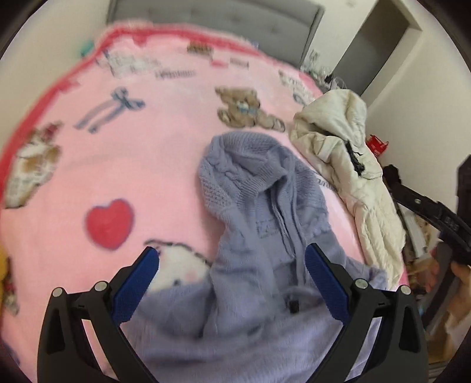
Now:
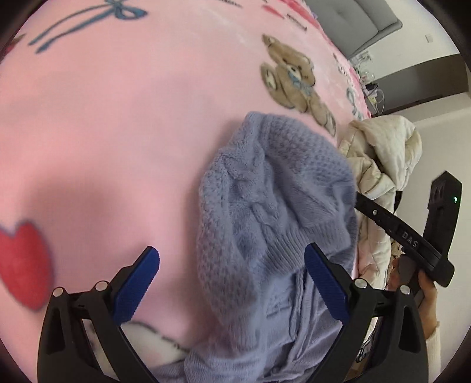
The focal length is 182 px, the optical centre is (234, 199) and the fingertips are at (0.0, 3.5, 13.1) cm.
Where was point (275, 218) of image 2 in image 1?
[237, 175]
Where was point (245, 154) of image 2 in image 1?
[215, 153]
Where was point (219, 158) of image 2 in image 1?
[204, 159]
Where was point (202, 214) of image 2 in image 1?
[202, 183]
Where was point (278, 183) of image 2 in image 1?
[234, 160]
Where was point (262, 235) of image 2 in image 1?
[234, 185]
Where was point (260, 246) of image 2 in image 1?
[235, 190]
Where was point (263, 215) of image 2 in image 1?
[231, 175]
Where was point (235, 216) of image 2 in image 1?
[218, 180]
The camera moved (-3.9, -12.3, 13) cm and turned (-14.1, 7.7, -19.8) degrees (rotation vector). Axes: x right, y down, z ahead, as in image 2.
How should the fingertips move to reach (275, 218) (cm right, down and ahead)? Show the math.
In image 1: (237, 175)
Lens distortion: small
With the camera's turn undone = (237, 175) rotated by (14.1, -7.7, 19.8) degrees = (229, 126)
Shift in y = 126 − 218 = -92 px
Pixels from centre = 126 − 199 = -73 px
Depth = (focal length × move down − pixels from centre × move ahead) / shift = (182 × (-12.3) − (-73) × 13) / (-92) = (-2238.6 − (-949)) / (-92) = -1289.6 / (-92) = 14.0 cm
Right of the camera = (x − centre x) × depth / focal length = (275 − 234) × 14.0 / 182 = 3.2 cm
Down from the camera = (y − centre y) × depth / focal length = (218 − 199) × 14.0 / 182 = 1.5 cm
Offset = (right, down, depth) − fingertips = (3.2, 1.5, 14.0) − (0.0, 3.5, 13.1) = (3.2, -2.0, 0.9) cm
Is that point where the fingertips would close? maybe
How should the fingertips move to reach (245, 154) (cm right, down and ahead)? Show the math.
In image 1: (215, 153)
Lens distortion: small
With the camera's turn undone = (215, 153) rotated by (14.1, -7.7, 19.8) degrees = (214, 92)
Shift in y = 92 − 154 = -62 px
Pixels from centre = 92 − 199 = -107 px
Depth = (focal length × move down − pixels from centre × move ahead) / shift = (182 × (-12.3) − (-107) × 13) / (-62) = (-2238.6 − (-1391)) / (-62) = -847.6 / (-62) = 13.7 cm
Right of the camera = (x − centre x) × depth / focal length = (245 − 234) × 13.7 / 182 = 0.8 cm
Down from the camera = (y − centre y) × depth / focal length = (154 − 199) × 13.7 / 182 = -3.4 cm
Offset = (right, down, depth) − fingertips = (0.8, -3.4, 13.7) − (0.0, 3.5, 13.1) = (0.8, -6.9, 0.6) cm
Is that point where the fingertips would close? no
